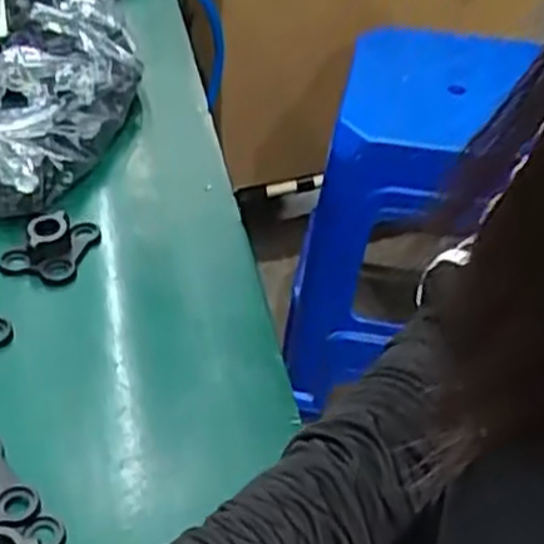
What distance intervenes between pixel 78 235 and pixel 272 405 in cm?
17.8

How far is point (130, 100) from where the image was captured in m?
0.69

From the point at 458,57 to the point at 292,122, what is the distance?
0.39 m

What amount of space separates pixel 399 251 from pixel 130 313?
1.13 metres

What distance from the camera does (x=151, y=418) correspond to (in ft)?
1.55

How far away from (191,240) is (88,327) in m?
0.12

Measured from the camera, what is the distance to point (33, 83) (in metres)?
0.66

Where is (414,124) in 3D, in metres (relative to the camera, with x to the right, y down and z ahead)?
(0.183, -0.188, 1.139)

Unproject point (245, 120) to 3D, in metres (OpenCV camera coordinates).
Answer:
(-0.044, -0.246, 1.440)

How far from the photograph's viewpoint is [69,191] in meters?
0.62

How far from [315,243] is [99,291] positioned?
70.7 cm

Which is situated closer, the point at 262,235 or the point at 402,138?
the point at 402,138

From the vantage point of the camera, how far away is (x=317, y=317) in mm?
1263

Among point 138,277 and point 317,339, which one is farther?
point 317,339

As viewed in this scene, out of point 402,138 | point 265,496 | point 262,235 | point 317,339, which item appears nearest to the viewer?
point 265,496

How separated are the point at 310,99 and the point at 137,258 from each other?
103.7cm

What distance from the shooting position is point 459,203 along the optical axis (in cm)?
118.2

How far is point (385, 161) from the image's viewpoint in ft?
3.67

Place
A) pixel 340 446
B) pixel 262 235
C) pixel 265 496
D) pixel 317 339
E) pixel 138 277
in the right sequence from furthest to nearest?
1. pixel 262 235
2. pixel 317 339
3. pixel 138 277
4. pixel 340 446
5. pixel 265 496

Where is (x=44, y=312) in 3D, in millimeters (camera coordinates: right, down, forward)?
(-139, 25, 525)

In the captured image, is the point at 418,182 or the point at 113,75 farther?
the point at 418,182

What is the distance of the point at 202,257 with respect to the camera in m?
0.58

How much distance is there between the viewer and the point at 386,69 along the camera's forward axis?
120.8 cm
